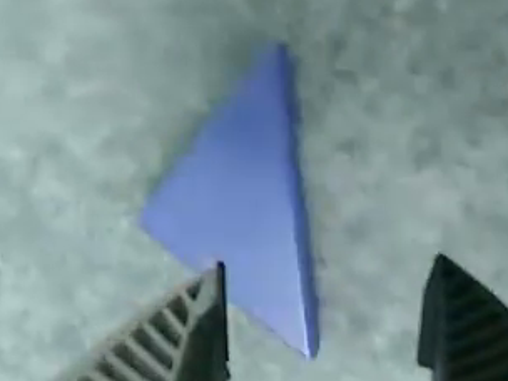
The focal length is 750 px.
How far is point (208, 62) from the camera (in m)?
0.153
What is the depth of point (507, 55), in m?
0.143
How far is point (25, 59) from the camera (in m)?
0.159
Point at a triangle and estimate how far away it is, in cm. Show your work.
Position in the image: (244, 201)
Edges: (140, 216), (304, 200)
Apparent span = √((304 − 140)² + (216 − 200)²) = 165 px
True span ≈ 3.5 cm
Depth = focal length × true span / apparent span = 750 × 3.5 / 165 = 15.9 cm
